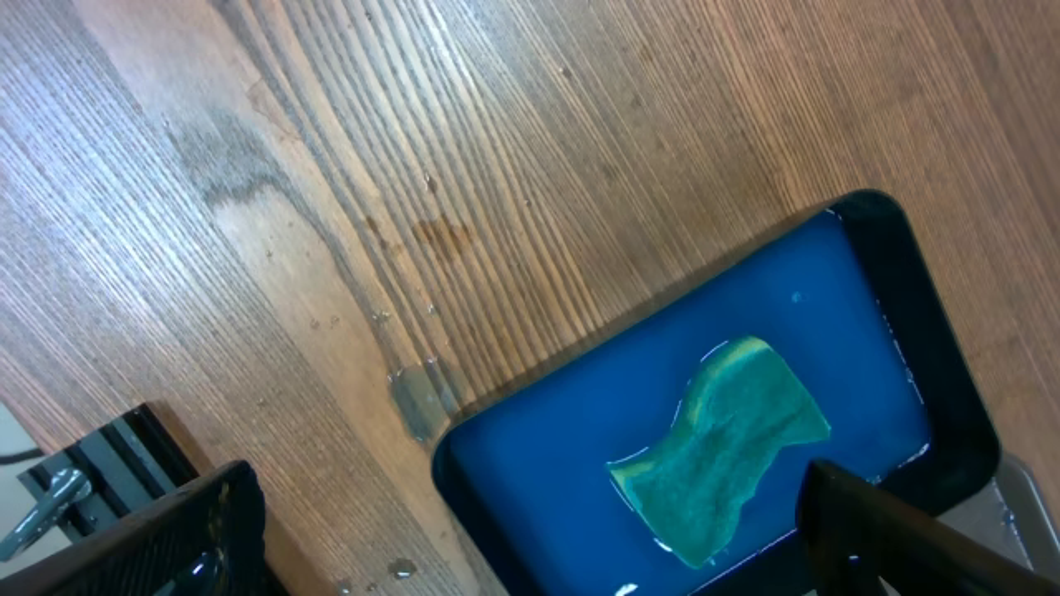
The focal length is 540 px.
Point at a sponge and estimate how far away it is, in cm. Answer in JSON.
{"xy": [749, 413], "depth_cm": 28.1}
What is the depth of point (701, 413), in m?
0.285
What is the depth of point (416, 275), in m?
0.285
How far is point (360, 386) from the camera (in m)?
0.291
